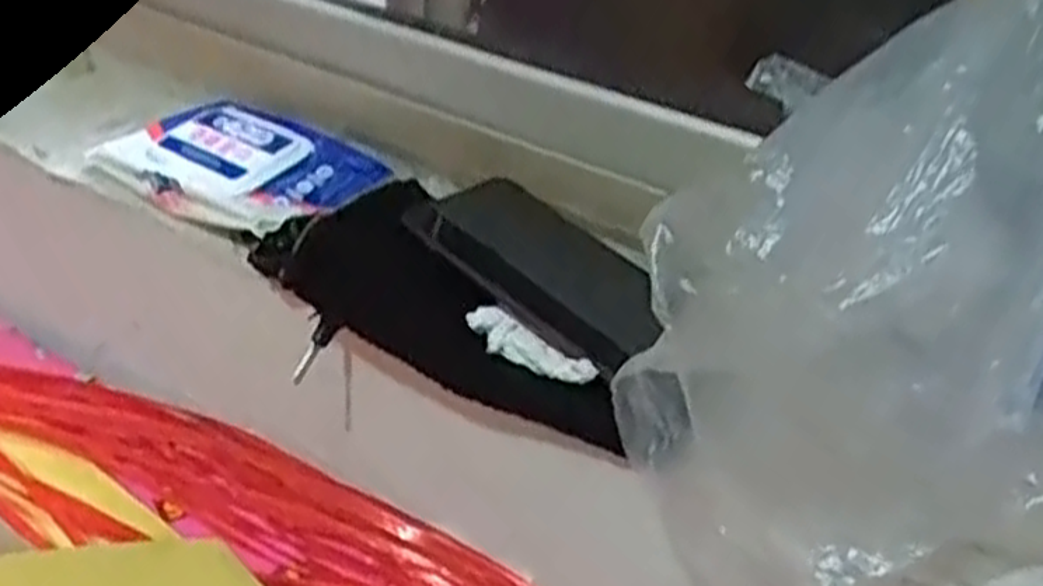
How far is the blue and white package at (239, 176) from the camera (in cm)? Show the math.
Edges: (86, 155), (393, 174)
Physical span ≈ 17.9 cm
Apparent span = √((393 - 86)² + (174 - 155)²) = 308 px
Focal length ≈ 1030 px
Distance = focal length · physical span / apparent span = 1030 · 17.9 / 308 = 59.9 cm
